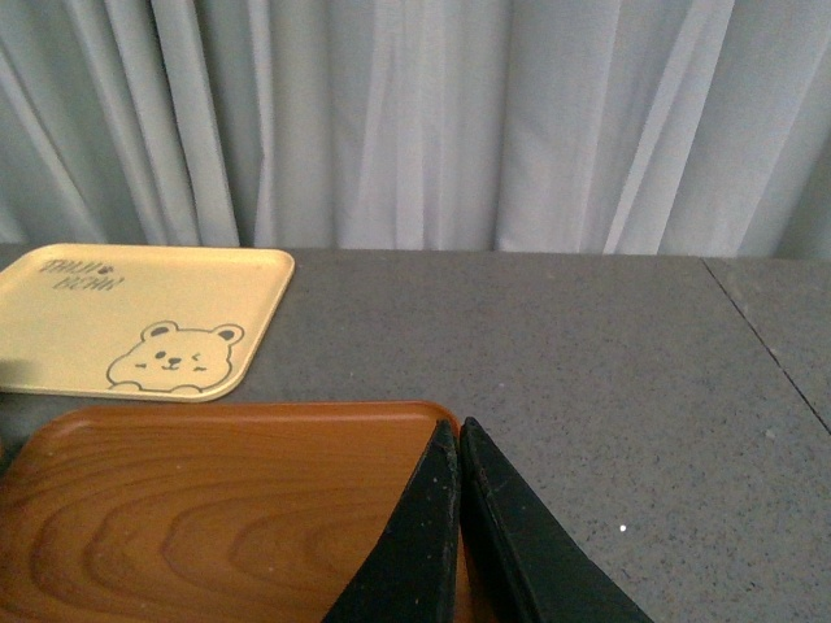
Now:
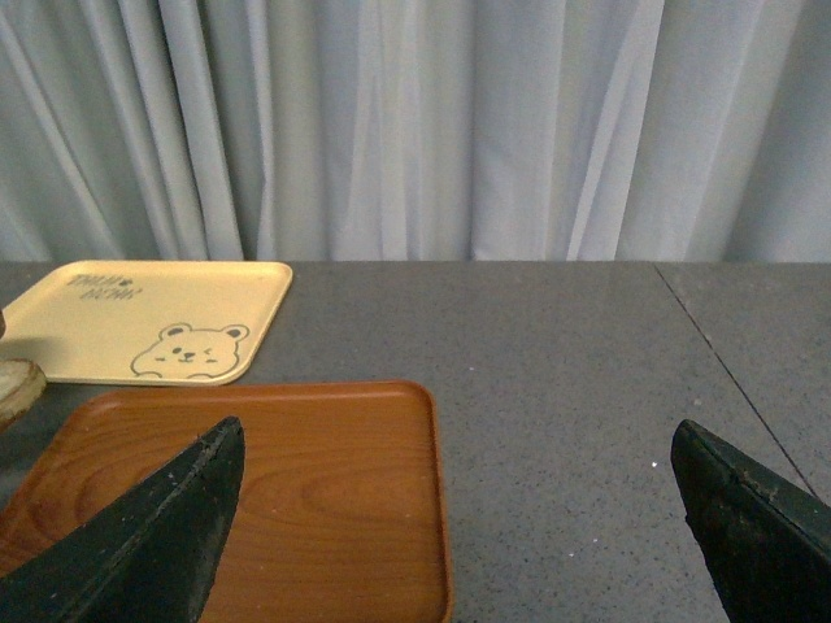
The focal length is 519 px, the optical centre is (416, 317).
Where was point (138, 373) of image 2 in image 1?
[114, 382]
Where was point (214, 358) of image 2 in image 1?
[204, 366]
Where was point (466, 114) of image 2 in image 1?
[498, 84]
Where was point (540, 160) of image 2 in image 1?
[584, 139]
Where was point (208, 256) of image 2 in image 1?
[199, 241]
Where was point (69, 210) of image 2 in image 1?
[42, 187]
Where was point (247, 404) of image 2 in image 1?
[241, 426]
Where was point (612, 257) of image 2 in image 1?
[655, 251]
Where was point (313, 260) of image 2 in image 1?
[318, 247]
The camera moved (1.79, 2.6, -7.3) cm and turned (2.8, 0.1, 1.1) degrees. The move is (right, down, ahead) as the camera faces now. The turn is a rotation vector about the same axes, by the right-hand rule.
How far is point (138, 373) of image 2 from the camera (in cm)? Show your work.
Match in image 1: (114, 382)
Lens distortion: small
Without the rotation = (114, 382) rotated by (-2.8, -0.1, -1.1) degrees = (112, 414)
Shift in y = 414 - 373 = 41 px
Pixels from centre = 414 - 317 = 97 px
Depth = (focal length * move down - pixels from centre * move ahead) / shift = (519 * 2.6 - 97 * (-7.3)) / 41 = (1349.4 - (-708.1)) / 41 = 2057.5 / 41 = 50.2 cm
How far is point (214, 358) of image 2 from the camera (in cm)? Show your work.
Match in image 1: (204, 366)
Lens distortion: small
Without the rotation = (204, 366) rotated by (-2.8, -0.1, -1.1) degrees = (203, 396)
Shift in y = 396 - 358 = 38 px
Pixels from centre = 396 - 317 = 79 px
Depth = (focal length * move down - pixels from centre * move ahead) / shift = (519 * 2.6 - 79 * (-7.3)) / 38 = (1349.4 - (-576.7)) / 38 = 1926.1 / 38 = 50.7 cm
